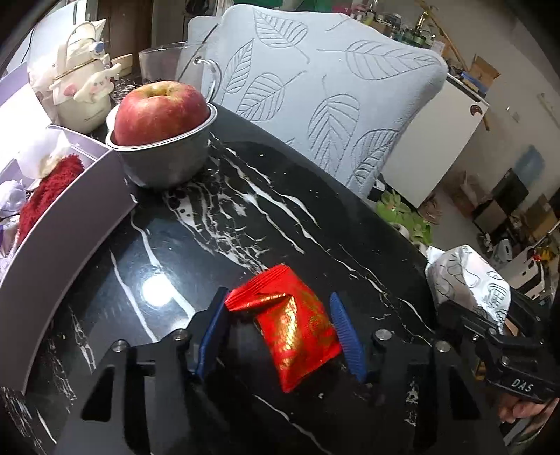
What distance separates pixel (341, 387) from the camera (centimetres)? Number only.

10.4

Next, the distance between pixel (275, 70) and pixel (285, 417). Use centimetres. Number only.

45.8

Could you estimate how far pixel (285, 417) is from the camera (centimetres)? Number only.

9.0

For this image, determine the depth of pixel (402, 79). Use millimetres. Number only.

205

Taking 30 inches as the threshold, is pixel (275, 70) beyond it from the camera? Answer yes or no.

No.

